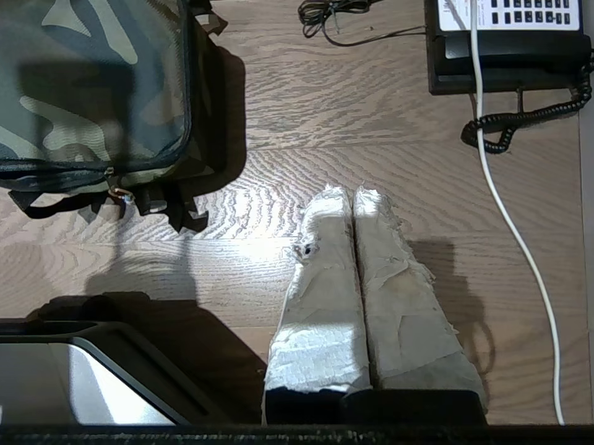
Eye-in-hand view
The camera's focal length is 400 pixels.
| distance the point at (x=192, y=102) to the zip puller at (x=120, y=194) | 145 mm |
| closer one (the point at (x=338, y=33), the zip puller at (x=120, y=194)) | The zip puller at (x=120, y=194) |
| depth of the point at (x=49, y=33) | 435 mm |
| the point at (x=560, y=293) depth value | 567 mm |
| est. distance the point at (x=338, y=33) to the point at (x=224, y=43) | 173 mm |
